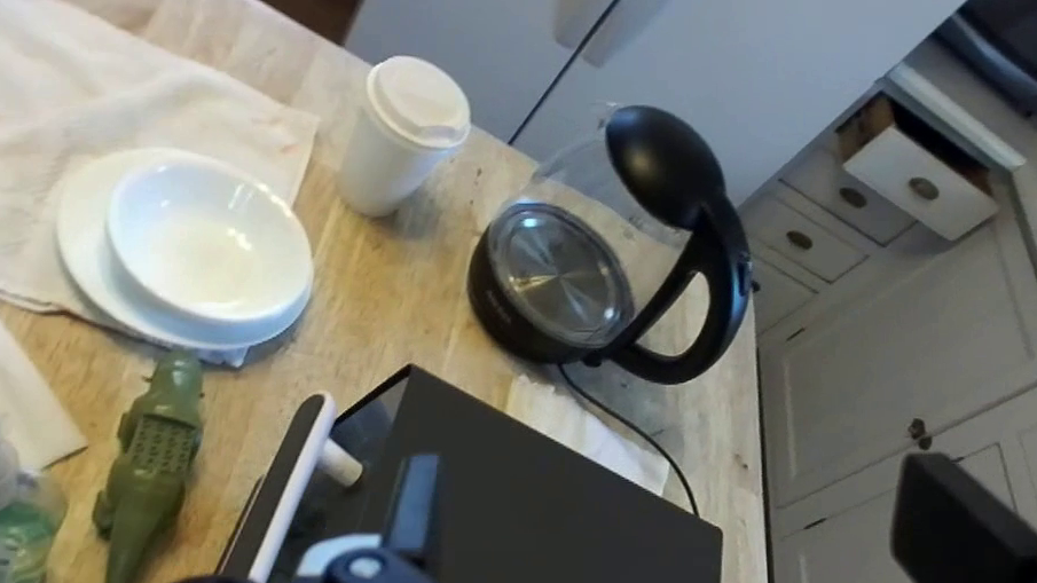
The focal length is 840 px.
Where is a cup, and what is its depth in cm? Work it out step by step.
Position in the image: (410, 131)
Endpoints: (385, 214), (430, 63)
Size in the image = sqrt((430 - 385)^2 + (214 - 63)^2) = 158 px
Actual size ≈ 13.2 cm
Depth = focal length * actual size / size in the image = 840 * 13.2 / 158 = 70.2 cm
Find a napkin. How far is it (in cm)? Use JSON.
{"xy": [8, 91], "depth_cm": 59.8}
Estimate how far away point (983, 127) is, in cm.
188.4
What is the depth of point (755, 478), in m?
0.83
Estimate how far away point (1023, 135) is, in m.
2.00
